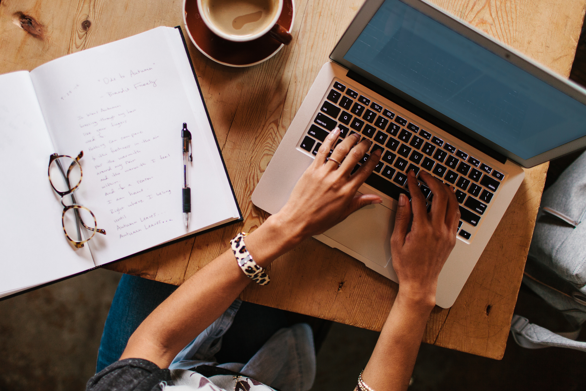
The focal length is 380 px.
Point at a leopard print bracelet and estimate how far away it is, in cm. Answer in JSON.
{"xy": [248, 261], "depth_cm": 50.3}
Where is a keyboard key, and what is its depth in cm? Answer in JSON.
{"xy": [385, 186], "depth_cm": 52.5}
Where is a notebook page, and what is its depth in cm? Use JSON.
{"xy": [129, 141], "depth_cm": 52.4}
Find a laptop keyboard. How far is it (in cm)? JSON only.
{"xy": [405, 151], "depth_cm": 51.9}
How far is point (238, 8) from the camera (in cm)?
48.9
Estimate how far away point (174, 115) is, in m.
0.530
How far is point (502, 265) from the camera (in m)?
0.560
